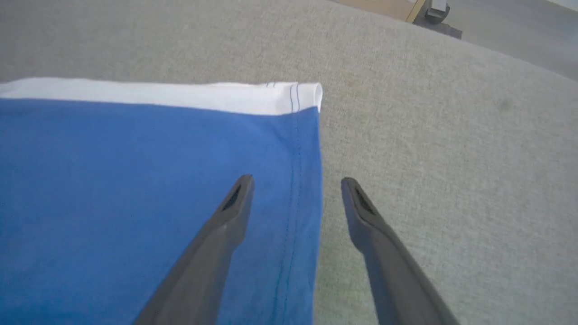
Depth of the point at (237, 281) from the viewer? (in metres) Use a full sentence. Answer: The distance between the lens and the point at (237, 281) is 0.120 m.
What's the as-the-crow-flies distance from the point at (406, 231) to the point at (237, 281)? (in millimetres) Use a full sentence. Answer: A string stretched from the point at (406, 231) to the point at (237, 281) would measure 103 mm.
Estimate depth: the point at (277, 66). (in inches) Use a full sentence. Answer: The point at (277, 66) sits 6.7 in from the camera.
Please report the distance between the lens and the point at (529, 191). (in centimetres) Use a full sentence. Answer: Relative to the camera, the point at (529, 191) sits at a depth of 14.6 cm.
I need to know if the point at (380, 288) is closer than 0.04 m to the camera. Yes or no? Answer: no
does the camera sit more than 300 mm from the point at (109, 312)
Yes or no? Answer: no
